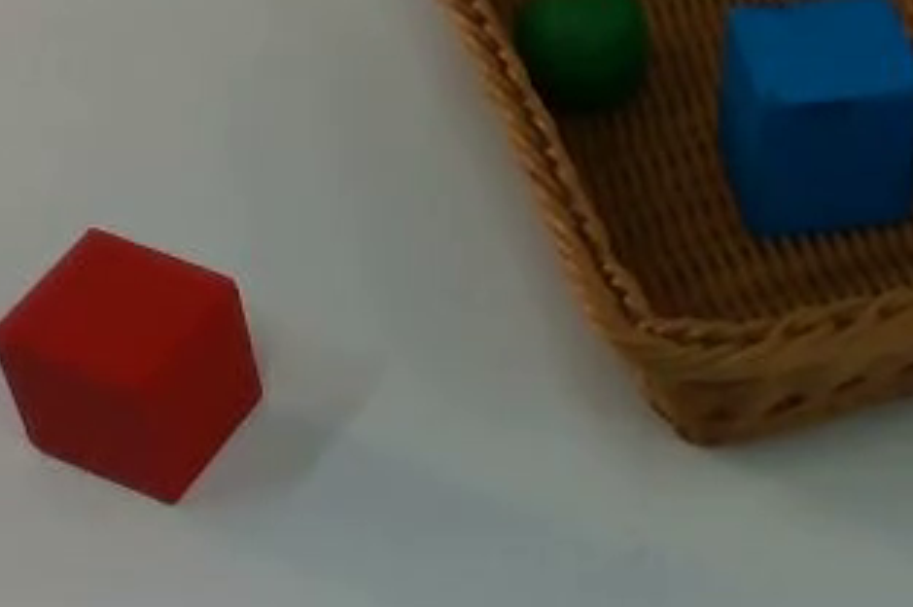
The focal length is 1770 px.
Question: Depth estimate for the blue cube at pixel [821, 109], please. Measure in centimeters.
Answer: 51.0 cm

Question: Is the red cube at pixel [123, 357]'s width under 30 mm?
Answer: no

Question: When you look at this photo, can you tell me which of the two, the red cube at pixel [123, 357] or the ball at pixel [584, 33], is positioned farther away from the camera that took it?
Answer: the ball

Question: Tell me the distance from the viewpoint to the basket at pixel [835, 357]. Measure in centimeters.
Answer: 45.6 cm

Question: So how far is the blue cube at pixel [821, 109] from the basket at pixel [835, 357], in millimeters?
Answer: 92 mm

